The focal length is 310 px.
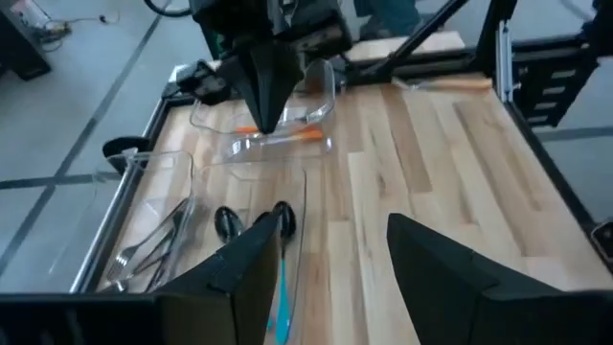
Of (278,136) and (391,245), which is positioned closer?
(391,245)

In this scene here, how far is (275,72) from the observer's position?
286 millimetres

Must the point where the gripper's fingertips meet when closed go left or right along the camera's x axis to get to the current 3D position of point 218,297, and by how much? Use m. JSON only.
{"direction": "left", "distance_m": 0.026}

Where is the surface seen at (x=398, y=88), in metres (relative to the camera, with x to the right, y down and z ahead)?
(0.200, -0.190, 0.683)

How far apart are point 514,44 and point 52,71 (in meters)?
3.659

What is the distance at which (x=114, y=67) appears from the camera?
275.9cm

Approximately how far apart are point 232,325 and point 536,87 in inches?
34.46

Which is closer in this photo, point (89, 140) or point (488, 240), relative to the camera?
point (488, 240)

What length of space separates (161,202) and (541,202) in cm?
63.3

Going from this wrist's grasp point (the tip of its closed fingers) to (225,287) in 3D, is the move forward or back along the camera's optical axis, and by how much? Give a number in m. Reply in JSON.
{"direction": "back", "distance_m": 0.050}

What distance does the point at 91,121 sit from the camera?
2296mm

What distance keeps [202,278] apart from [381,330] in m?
0.389

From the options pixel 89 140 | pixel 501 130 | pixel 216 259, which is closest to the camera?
pixel 216 259

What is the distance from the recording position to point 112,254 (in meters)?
0.510

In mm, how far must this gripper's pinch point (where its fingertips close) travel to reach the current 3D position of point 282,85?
214

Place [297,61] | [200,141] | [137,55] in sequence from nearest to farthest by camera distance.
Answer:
[297,61], [200,141], [137,55]

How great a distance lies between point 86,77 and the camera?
2712 millimetres

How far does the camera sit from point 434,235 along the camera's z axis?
0.086m

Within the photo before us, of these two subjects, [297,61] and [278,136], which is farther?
[278,136]

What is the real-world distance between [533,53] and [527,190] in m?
0.381

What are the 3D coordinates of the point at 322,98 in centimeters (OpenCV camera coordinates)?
(3.1, -17.2, 69.5)

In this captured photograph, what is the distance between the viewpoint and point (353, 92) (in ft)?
2.289

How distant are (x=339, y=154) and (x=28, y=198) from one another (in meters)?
2.199

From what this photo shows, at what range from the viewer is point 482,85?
64.7cm

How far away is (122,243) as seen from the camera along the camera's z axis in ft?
1.713

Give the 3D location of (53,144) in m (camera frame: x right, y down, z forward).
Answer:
(-1.817, -0.219, 2.182)

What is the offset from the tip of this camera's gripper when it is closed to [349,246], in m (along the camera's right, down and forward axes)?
(0.051, 0.089, 0.357)
